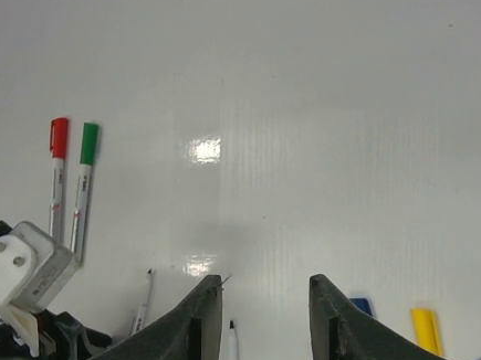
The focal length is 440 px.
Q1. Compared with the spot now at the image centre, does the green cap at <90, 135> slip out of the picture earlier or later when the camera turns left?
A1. later

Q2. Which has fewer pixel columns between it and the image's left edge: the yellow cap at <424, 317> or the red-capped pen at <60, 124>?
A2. the red-capped pen

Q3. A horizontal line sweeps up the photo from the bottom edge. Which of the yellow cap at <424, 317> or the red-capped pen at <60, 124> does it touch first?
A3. the yellow cap

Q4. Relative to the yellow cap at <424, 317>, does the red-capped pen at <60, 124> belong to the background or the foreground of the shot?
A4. the background

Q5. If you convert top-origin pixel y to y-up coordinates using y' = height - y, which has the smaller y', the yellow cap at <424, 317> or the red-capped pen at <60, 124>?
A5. the yellow cap

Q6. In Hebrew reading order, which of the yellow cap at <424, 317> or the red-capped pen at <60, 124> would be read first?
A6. the yellow cap

